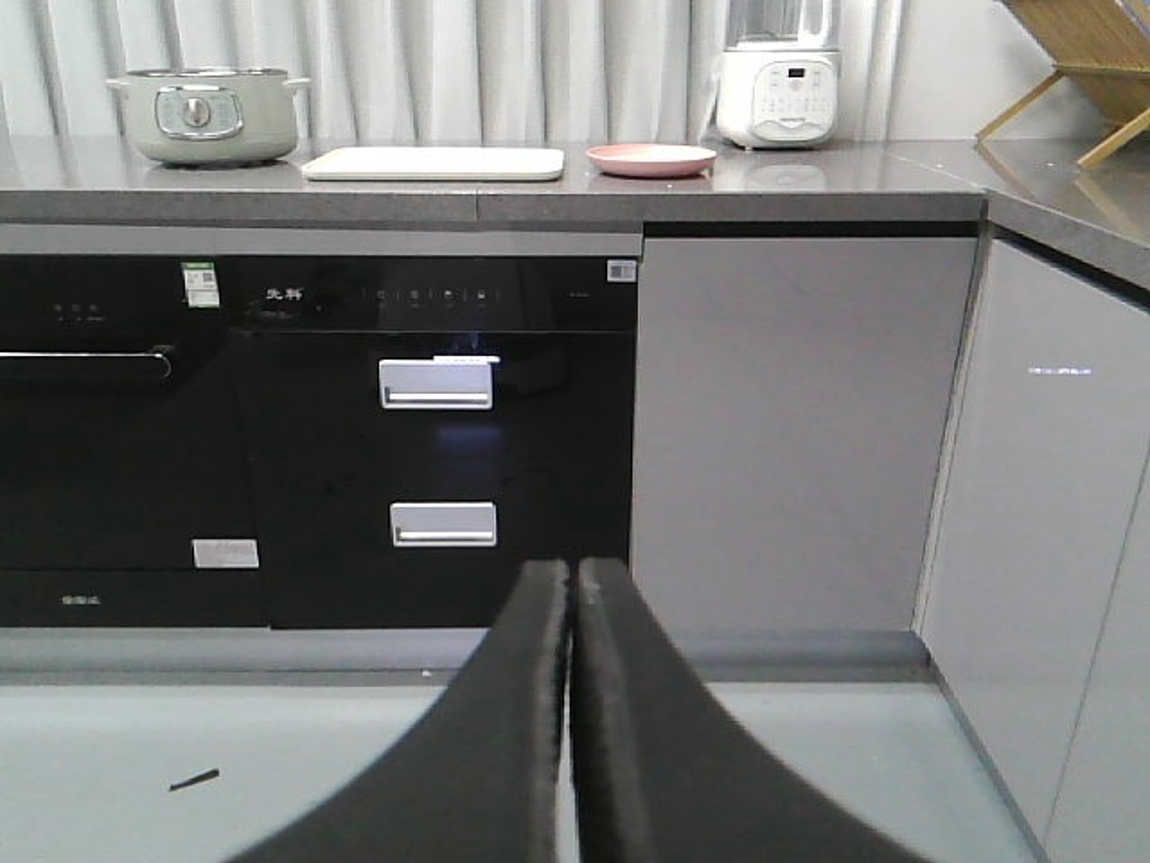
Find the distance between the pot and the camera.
About 1.30 m.
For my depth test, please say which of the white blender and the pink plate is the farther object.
The more distant is the white blender.
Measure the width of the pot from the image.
Probably around 0.14 m.
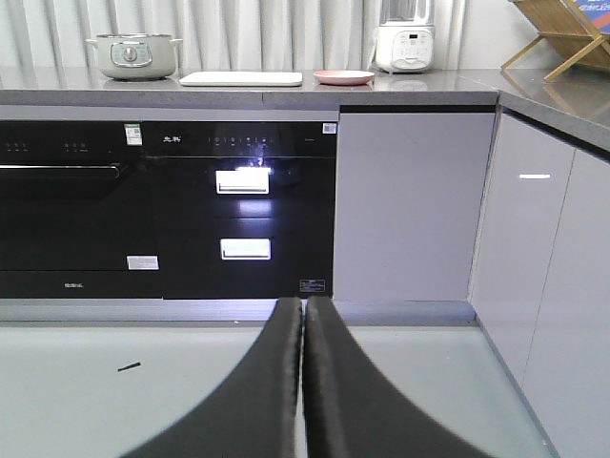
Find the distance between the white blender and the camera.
About 1.69 m.
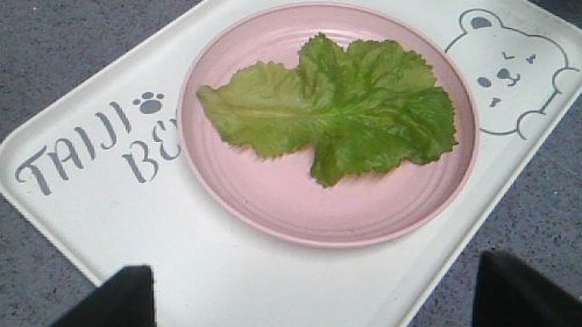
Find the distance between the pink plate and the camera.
About 0.37 m.
